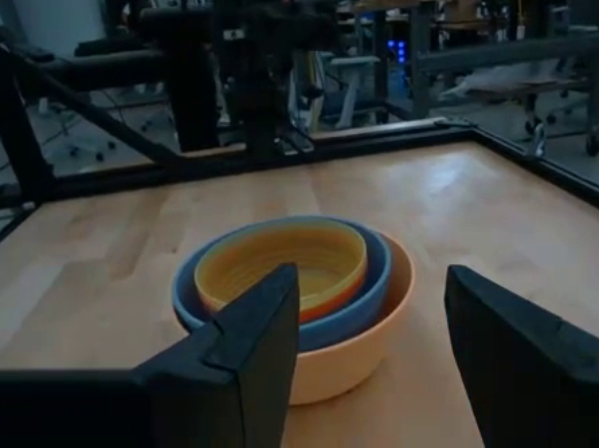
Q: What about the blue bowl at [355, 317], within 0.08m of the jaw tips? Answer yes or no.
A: no
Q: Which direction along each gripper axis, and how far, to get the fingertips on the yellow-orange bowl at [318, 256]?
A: left 0.015m, down 0.101m, forward 0.212m
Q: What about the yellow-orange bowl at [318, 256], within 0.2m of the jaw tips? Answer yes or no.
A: no
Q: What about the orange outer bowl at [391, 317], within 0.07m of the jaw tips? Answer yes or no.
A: no
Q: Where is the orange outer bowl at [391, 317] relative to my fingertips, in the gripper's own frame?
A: right 0.028m, down 0.094m, forward 0.120m
